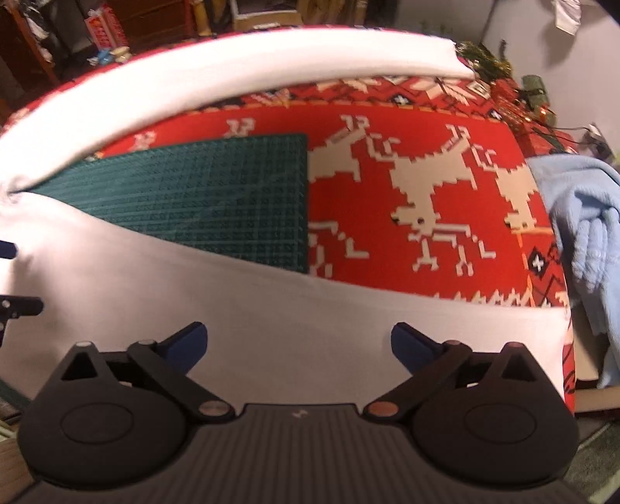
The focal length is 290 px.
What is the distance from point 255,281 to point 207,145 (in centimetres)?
15.6

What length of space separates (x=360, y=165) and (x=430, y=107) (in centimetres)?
12.7

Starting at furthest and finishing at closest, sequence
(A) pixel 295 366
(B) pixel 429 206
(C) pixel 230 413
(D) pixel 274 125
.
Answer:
1. (D) pixel 274 125
2. (B) pixel 429 206
3. (A) pixel 295 366
4. (C) pixel 230 413

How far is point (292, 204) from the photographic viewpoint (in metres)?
0.228

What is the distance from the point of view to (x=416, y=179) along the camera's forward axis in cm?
23.0

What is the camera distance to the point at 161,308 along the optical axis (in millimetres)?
196

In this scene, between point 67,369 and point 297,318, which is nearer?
point 67,369

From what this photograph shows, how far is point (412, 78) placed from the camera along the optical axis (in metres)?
0.290

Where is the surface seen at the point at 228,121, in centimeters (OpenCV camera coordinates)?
(-7.6, -14.1, 27.5)

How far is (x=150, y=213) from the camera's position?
0.238m

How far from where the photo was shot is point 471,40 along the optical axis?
42.68 inches

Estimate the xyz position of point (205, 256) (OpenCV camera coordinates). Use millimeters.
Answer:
(-72, 0, 211)

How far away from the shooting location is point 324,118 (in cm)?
26.4

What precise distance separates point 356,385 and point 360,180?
0.160 metres

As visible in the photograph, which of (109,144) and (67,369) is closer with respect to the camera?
(67,369)

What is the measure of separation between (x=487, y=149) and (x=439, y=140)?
0.058 metres

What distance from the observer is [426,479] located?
3.4 cm

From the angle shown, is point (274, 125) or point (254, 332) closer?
point (254, 332)

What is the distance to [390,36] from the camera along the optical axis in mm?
309

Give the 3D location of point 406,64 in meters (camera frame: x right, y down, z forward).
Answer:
(0.134, -0.241, 0.287)

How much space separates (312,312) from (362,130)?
17.9 cm

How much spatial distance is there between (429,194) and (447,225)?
1.25 inches

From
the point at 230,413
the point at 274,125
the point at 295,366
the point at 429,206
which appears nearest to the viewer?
the point at 230,413
